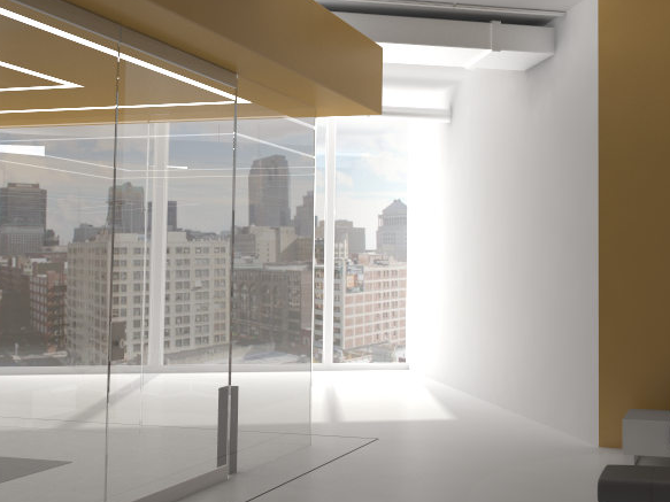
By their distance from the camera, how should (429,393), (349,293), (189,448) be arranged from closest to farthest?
(189,448)
(429,393)
(349,293)

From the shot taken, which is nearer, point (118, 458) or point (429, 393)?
point (118, 458)

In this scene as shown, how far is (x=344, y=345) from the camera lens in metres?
17.6

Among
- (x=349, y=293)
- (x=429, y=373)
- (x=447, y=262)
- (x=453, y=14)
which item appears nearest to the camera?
(x=453, y=14)

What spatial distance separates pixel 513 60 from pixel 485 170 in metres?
2.35

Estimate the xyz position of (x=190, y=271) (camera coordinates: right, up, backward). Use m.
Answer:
(-1.08, -0.15, -7.76)

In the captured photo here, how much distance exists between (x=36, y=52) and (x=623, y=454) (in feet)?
19.0

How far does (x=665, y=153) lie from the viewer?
9.63 metres

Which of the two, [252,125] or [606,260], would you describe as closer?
[252,125]

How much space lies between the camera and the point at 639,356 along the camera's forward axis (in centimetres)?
968

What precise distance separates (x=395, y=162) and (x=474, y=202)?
13.1 feet

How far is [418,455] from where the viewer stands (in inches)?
370

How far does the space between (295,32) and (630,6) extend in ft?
11.8

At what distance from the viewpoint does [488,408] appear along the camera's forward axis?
12652 millimetres

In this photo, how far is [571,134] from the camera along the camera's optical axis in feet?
34.6

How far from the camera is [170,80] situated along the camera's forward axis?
745 cm

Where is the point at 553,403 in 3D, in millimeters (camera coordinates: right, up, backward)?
(2371, -1660, -10992)

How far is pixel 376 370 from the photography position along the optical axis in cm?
1760

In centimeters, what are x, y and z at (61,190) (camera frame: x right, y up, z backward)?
(-164, 37, -628)

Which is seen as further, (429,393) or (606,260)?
(429,393)

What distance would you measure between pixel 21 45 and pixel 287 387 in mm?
4498

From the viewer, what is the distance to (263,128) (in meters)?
8.91

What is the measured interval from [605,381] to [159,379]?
458cm
